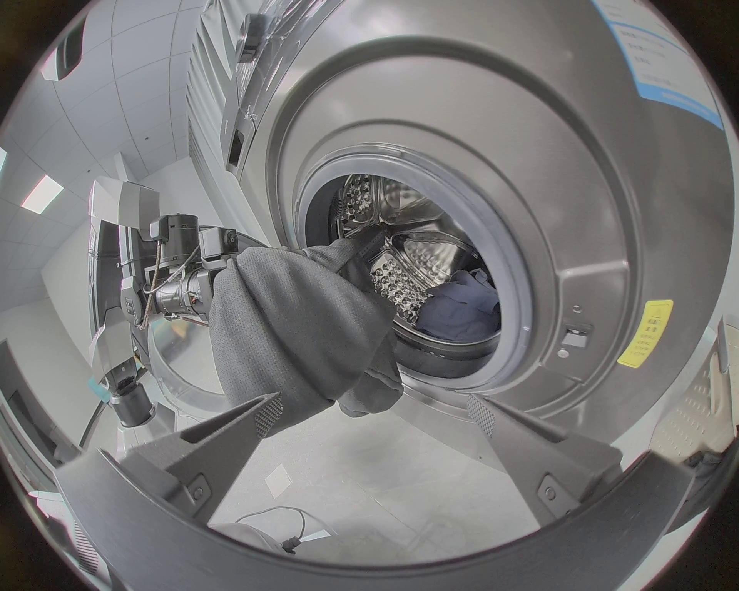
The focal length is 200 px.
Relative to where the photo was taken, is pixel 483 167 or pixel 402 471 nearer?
pixel 483 167

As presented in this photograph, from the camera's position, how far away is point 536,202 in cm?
8.2

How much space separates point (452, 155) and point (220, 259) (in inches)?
8.83

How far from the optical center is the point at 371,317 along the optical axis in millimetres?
158

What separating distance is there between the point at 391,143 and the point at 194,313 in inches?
9.83

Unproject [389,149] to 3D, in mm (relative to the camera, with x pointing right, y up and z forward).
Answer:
(13, 100, 118)

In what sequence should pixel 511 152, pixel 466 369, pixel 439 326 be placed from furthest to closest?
pixel 439 326
pixel 466 369
pixel 511 152

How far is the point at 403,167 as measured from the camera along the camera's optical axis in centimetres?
11.9

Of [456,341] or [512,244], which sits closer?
[512,244]

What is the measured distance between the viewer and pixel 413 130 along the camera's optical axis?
0.103 meters

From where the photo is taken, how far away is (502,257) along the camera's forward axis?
0.111 metres

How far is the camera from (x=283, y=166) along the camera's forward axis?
216mm

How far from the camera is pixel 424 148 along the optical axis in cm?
10.7

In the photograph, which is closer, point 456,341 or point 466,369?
point 466,369

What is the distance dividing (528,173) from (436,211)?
38.4cm

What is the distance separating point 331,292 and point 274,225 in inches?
10.28

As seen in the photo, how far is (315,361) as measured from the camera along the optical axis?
0.448 ft

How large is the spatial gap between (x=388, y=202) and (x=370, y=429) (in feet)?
2.211

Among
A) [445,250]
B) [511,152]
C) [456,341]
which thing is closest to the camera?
[511,152]

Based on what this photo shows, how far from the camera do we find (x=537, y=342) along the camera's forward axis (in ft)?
0.408

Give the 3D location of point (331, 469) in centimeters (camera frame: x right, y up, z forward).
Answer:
(-11.6, -51.8, 46.7)

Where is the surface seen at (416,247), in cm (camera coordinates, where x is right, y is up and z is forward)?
(12.8, 13.3, 54.9)

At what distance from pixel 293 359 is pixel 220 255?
0.140m
